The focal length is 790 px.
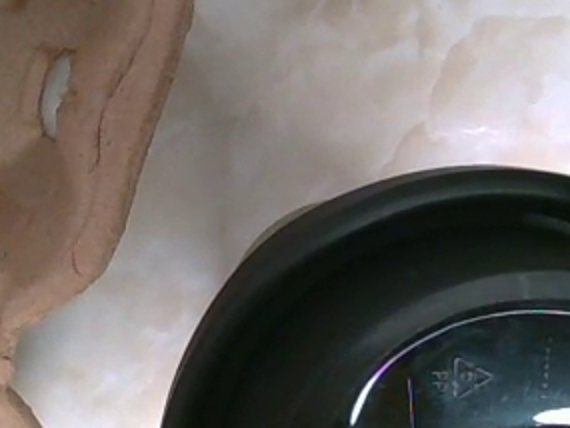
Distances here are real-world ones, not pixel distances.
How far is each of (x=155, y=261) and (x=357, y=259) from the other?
0.384ft

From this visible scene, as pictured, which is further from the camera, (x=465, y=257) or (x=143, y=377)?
(x=143, y=377)

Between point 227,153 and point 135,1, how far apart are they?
0.056 metres

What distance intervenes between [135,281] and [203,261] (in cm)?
1.9

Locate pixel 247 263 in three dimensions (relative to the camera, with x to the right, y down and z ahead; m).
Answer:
(-0.005, 0.006, 0.099)

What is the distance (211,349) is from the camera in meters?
0.096

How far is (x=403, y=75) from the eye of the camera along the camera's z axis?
0.208 metres

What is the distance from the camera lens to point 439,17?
20.7cm

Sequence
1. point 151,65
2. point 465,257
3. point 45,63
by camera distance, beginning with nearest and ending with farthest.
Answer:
point 465,257
point 151,65
point 45,63

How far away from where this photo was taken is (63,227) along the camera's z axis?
163 millimetres

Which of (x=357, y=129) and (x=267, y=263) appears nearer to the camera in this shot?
(x=267, y=263)

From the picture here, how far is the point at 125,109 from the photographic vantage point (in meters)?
0.155

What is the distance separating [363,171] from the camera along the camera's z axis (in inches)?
8.24

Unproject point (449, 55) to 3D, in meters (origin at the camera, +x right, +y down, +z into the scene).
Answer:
(0.043, -0.041, 0.208)

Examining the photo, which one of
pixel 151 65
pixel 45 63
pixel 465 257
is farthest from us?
pixel 45 63

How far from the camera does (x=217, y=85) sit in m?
0.203

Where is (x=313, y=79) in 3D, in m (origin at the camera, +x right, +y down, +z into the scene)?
(0.007, -0.035, 0.205)

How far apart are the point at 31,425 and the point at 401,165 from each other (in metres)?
0.112

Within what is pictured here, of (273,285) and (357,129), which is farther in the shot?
(357,129)

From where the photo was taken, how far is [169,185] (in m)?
0.204

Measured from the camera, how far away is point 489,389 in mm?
95

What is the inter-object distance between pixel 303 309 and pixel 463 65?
0.132 m

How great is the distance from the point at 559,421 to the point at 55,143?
0.145 metres
